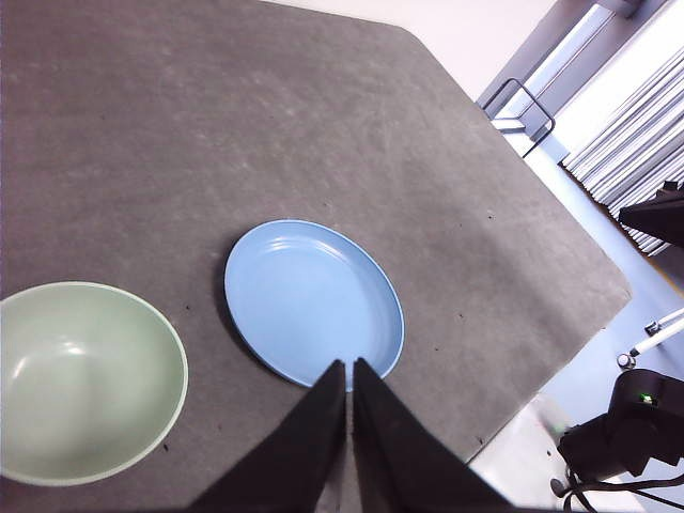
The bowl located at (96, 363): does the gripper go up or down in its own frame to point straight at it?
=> down
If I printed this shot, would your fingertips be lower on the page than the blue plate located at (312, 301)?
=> yes
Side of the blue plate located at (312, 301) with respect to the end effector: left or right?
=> left
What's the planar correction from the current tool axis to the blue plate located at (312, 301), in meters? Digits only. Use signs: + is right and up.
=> [-0.040, -0.150]
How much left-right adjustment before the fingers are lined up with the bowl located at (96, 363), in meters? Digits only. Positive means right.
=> -0.196
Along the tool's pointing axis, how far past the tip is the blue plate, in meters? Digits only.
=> 0.352
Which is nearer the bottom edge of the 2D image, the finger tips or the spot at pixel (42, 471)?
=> the spot at pixel (42, 471)
